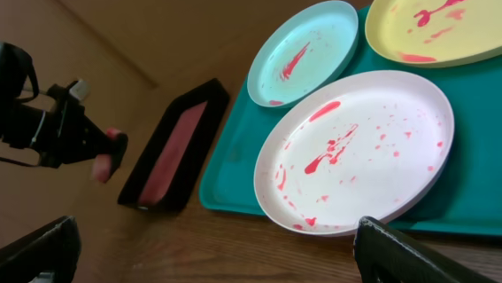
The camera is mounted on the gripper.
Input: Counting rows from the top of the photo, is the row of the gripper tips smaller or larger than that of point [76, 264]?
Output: Smaller
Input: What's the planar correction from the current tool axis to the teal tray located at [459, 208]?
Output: 16.6 cm right and 6.1 cm down
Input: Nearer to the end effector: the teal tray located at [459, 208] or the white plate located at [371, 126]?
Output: The teal tray
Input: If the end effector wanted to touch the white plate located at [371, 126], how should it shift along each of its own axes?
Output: 14.8 cm right, 4.3 cm down and 17.8 cm forward
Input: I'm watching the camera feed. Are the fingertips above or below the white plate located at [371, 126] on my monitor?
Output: Below
